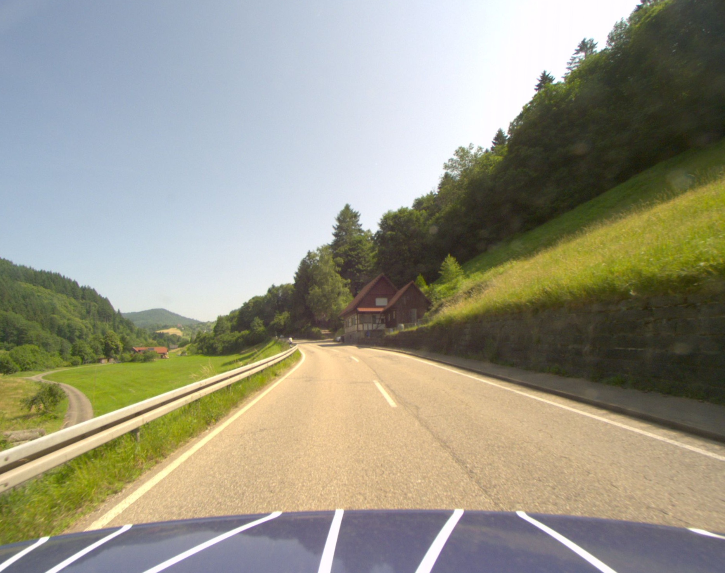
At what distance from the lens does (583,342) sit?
9686 millimetres

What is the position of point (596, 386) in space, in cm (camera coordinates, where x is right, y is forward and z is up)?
(566, 872, -246)

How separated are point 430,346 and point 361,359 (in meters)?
5.41

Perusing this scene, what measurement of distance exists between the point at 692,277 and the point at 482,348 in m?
9.28

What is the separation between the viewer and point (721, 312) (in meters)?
6.52

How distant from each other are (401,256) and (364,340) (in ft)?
92.4

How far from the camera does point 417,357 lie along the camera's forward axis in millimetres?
21092

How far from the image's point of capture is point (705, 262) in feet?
23.9

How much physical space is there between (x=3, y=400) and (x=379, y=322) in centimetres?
6878

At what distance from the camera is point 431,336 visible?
24097 millimetres

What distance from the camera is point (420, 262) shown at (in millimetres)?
68132

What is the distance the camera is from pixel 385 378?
12.3 metres

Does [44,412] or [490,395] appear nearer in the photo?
[490,395]

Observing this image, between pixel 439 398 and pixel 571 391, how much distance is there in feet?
9.97

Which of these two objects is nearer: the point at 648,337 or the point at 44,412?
the point at 648,337

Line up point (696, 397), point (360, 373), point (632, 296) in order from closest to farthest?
1. point (696, 397)
2. point (632, 296)
3. point (360, 373)

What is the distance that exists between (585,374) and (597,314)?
62.9 inches

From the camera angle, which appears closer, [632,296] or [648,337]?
[648,337]

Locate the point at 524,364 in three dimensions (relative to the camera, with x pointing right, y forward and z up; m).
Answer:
(5.58, 12.41, -2.75)

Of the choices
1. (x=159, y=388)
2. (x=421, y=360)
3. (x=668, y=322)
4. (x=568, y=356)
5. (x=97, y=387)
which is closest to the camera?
(x=668, y=322)

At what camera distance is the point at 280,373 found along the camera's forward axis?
572 inches

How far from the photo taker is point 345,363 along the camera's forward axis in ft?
60.6

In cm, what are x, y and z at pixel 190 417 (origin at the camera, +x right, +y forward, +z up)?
(-285, 543, -215)
